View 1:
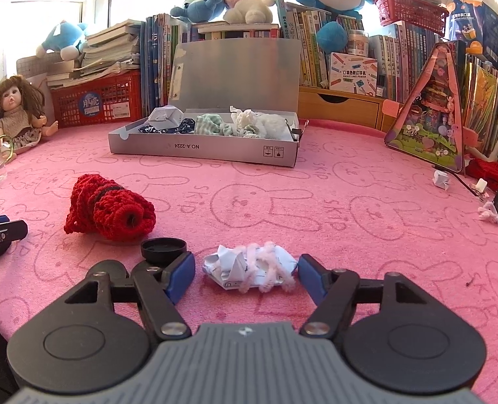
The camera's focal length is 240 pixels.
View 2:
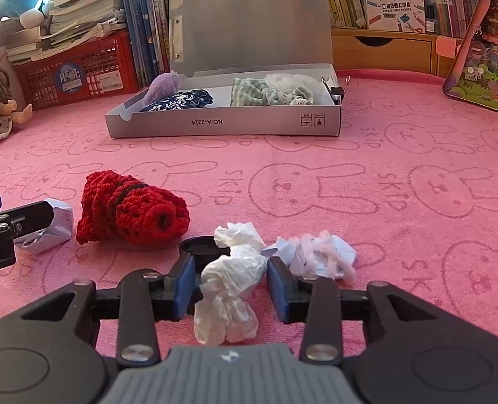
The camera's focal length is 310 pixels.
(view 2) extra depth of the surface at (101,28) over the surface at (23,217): 324 mm
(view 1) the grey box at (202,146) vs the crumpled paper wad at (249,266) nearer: the crumpled paper wad
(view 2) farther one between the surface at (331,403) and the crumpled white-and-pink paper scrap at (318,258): the crumpled white-and-pink paper scrap at (318,258)
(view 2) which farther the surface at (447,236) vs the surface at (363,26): the surface at (363,26)
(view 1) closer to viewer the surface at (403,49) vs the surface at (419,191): the surface at (419,191)
